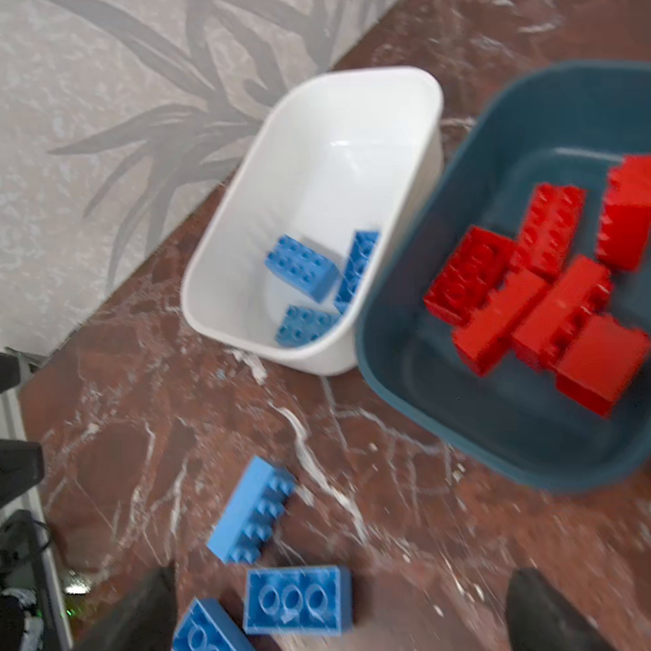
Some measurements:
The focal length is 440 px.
Would pulling the red lego at column 635, row 181 to the left bring it closer to the centre of the photo?
Answer: yes
Would the dark teal tub at column 575, row 115 be cut away before the middle if you cropped the photo bit by bit from its left side?
Answer: no
Measuring sideways from the dark teal tub at column 575, row 115, which edge of the frame, left or right, could a ruler reach in the shortest distance?
Answer: right
From the camera's view, which way, left or right, would the gripper need to slide to meet the red lego at column 635, row 181?
Answer: right
